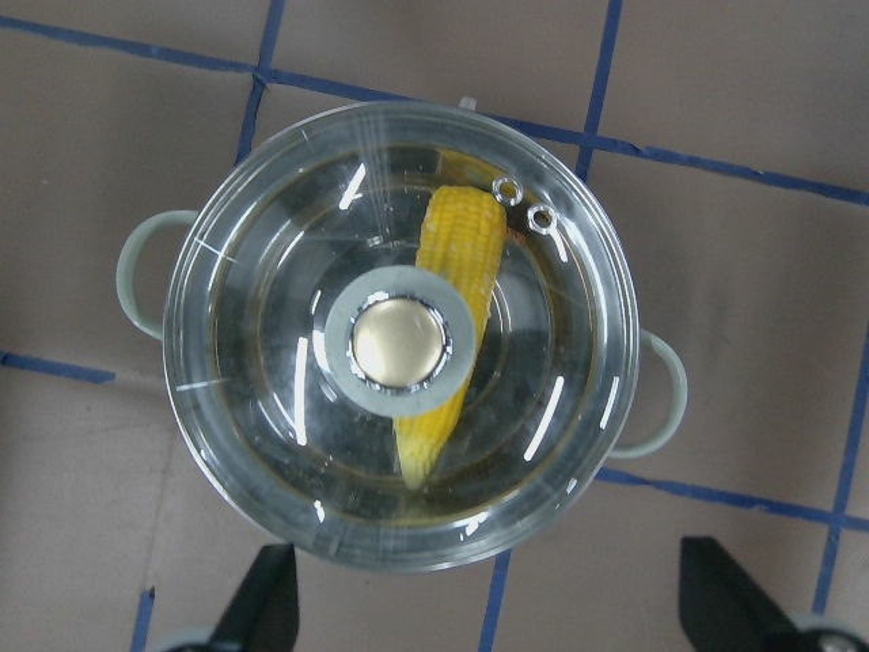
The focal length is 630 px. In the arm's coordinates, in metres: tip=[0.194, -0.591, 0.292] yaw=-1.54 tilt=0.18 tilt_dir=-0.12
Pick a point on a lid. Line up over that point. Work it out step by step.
Lid: pixel (300, 352)
Spot straight below the gripper: (447, 440)
Offset right in the picture: about -0.095 m
Offset up in the picture: about 0.059 m
Picture right, in the arm's axes = (cos(yaw), sin(yaw)) = (cos(-1.54), sin(-1.54)) = (0.031, -1.000)
Picture up, in the arm's axes = (-sin(yaw), cos(yaw)) = (1.000, 0.031)
Move = offset right * picture right + offset up * picture up = -0.095 * (0.031, -1.000) + 0.059 * (1.000, 0.031) = (0.056, 0.097) m
New position = tip + move = (0.194, -0.591) + (0.056, 0.097) = (0.250, -0.494) m
Length of the move = sqrt(0.056^2 + 0.097^2) = 0.112 m
Already lined up (within 0.02 m)? 0.112 >= 0.02, so no
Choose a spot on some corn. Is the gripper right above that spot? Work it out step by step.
Corn: pixel (463, 237)
Spot straight below the gripper: (447, 440)
Offset right in the picture: about 0.009 m
Offset up in the picture: about 0.120 m
Picture right, in the arm's axes = (cos(yaw), sin(yaw)) = (cos(-1.54), sin(-1.54)) = (0.031, -1.000)
Picture up, in the arm's axes = (-sin(yaw), cos(yaw)) = (1.000, 0.031)
Move = offset right * picture right + offset up * picture up = 0.009 * (0.031, -1.000) + 0.120 * (1.000, 0.031) = (0.120, -0.005) m
New position = tip + move = (0.194, -0.591) + (0.120, -0.005) = (0.314, -0.596) m
Length of the move = sqrt(0.120^2 + (-0.005)^2) = 0.120 m
Lined up (within 0.02 m)? 0.120 >= 0.02, so no
